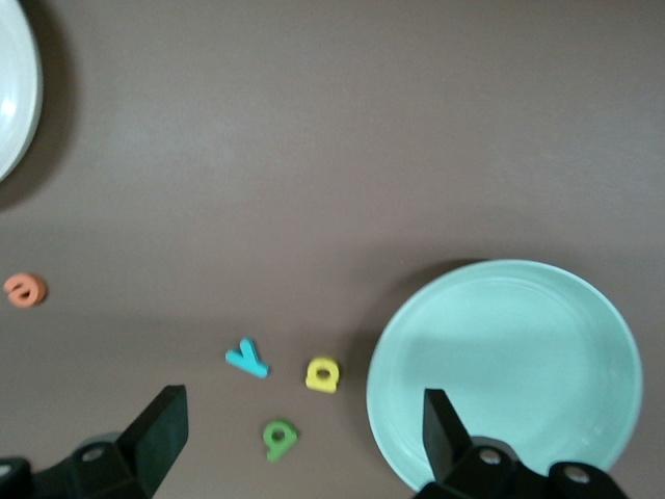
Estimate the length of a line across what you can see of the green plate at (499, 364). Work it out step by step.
Real span: about 19.5 cm
Edge pixels: (367, 384), (639, 356)
Span in pixels = sqrt((639 - 367)^2 + (384 - 356)^2) = 273 px
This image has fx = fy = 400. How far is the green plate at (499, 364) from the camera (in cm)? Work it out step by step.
Depth = focal length * real span / span in pixels = 400 * 19.5 / 273 = 28.6 cm
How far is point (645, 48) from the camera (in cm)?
28.2
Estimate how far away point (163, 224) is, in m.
0.309
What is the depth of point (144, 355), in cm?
32.4
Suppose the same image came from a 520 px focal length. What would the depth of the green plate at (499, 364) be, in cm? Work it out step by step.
Depth = focal length * real span / span in pixels = 520 * 19.5 / 273 = 37.1 cm
